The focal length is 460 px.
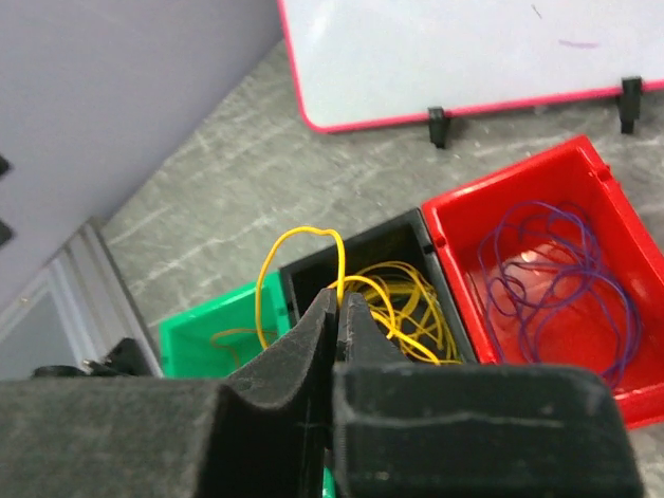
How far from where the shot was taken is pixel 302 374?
82 mm

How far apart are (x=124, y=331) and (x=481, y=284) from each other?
15.52 inches

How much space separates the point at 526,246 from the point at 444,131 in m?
0.125

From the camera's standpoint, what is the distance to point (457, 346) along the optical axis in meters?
0.287

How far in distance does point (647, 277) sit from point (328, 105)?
323 mm

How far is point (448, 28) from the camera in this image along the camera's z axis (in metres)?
0.379

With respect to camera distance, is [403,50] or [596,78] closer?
[596,78]

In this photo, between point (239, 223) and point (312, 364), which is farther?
point (239, 223)

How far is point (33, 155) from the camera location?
0.527 m

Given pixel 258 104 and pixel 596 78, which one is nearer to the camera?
pixel 596 78

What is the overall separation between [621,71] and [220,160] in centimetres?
41.7

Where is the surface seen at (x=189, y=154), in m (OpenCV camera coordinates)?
(-0.176, -0.117, 0.583)

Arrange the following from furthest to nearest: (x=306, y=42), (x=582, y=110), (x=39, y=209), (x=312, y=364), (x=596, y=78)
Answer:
(x=39, y=209) > (x=306, y=42) > (x=582, y=110) > (x=596, y=78) > (x=312, y=364)

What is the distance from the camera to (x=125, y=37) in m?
0.501

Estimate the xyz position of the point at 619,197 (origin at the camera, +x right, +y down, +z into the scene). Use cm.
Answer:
(17.8, -3.2, 27.1)

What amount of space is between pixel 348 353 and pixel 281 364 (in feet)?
0.045

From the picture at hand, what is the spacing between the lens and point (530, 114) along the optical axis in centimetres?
39.8

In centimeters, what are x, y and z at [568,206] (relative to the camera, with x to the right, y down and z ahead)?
(17.4, -3.1, 32.5)

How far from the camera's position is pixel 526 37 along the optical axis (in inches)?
13.88

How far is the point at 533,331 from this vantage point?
1.105 feet

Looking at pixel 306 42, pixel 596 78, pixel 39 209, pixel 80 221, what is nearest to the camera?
pixel 596 78

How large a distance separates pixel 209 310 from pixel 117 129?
302 millimetres

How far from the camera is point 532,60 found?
14.01 inches
